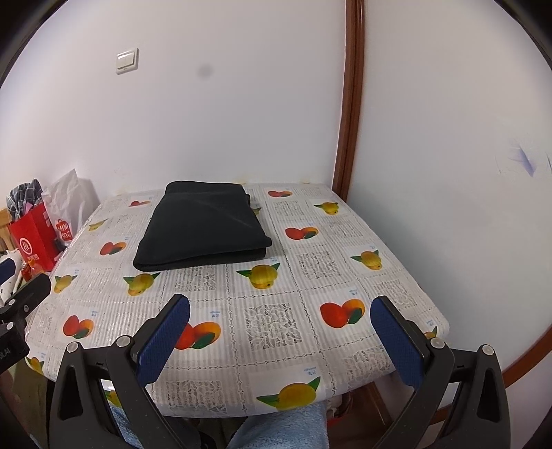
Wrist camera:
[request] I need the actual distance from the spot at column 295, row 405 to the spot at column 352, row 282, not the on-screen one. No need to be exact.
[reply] It's about 27 cm.
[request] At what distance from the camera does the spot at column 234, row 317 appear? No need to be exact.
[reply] Estimated at 32 cm.
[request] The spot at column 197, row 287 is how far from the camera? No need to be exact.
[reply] Close to 36 cm.
